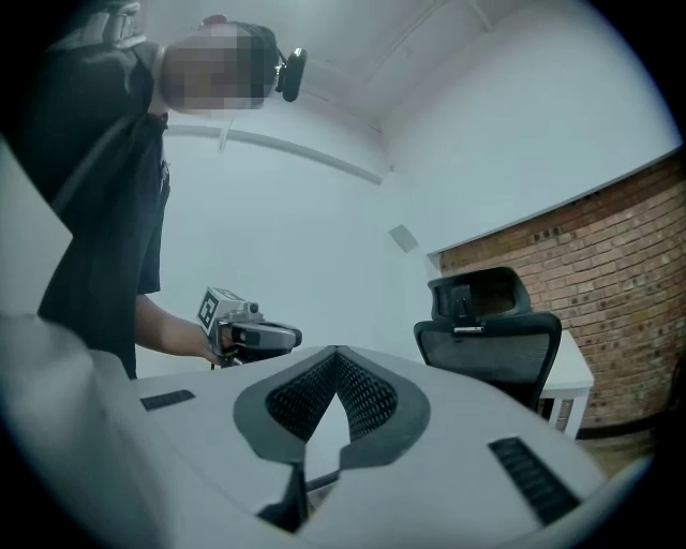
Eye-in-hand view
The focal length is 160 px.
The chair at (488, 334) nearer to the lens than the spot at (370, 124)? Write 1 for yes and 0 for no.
1
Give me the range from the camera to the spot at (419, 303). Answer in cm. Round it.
115 centimetres
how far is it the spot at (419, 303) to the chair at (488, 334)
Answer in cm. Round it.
83 centimetres
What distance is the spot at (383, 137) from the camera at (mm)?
1596 millimetres
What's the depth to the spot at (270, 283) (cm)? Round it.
74 centimetres
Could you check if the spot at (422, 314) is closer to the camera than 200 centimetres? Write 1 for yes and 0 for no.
1
